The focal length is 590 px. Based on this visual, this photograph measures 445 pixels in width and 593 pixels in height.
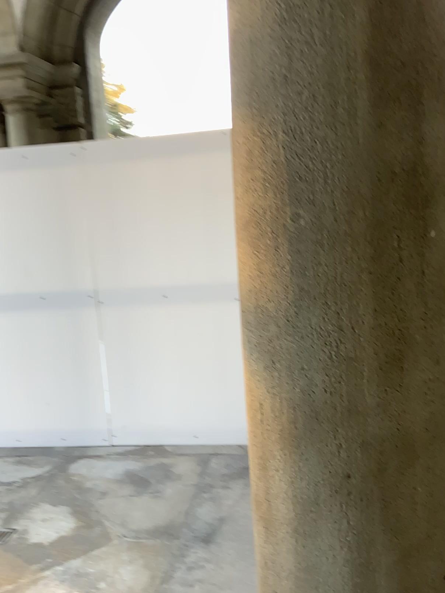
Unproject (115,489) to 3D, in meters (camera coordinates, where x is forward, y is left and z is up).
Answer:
(3.44, 0.63, -1.14)

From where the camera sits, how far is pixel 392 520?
38.0 inches

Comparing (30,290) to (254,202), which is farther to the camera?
(30,290)

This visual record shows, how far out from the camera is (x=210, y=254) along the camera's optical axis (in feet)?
12.7

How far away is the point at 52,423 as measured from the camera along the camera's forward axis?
4.20 m

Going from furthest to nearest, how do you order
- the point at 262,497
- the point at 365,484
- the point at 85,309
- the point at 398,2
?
the point at 85,309 > the point at 262,497 > the point at 365,484 > the point at 398,2

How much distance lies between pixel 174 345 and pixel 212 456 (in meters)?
0.78

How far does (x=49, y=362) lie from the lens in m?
4.15

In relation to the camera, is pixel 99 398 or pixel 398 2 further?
pixel 99 398

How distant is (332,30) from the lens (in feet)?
2.82

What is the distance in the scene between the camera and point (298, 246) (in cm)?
92

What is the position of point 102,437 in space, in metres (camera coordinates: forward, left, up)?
(4.16, 0.85, -1.00)

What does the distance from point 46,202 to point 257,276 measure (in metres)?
3.28

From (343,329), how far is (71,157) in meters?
3.34

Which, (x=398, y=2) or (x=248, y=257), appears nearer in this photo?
(x=398, y=2)

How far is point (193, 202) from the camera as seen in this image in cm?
383

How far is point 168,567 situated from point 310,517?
1925 millimetres

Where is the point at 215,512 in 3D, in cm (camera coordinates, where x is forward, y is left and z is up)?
(315, 4, -116)

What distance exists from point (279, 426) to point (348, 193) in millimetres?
406

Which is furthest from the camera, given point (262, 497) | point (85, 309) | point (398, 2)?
point (85, 309)

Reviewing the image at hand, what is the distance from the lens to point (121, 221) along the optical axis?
12.8 feet

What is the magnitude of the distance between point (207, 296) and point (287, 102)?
3037 mm

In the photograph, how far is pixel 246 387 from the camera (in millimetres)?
1072
